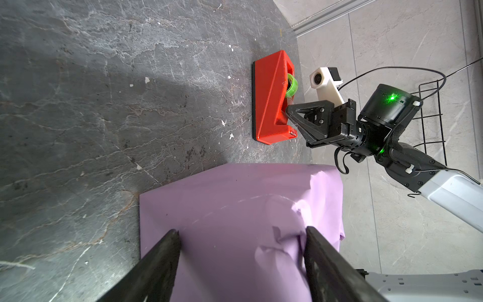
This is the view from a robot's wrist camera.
Would the hand remain short of the green roll following a 20 inches forward move along its axis? Write 1 for yes and 0 for no.
0
How far above or below the gripper's pointing line does the green roll sit in the in-hand camera? [inches] Use a full sentence.
The end-effector-frame vertical offset from the gripper line to the green roll comes out to 1.5 inches up.
How far is the green roll laterally from where the fingertips are? [inches] Use a full sentence.
In the left-right direction, the green roll is displaced from the claw by 3.8 inches right.
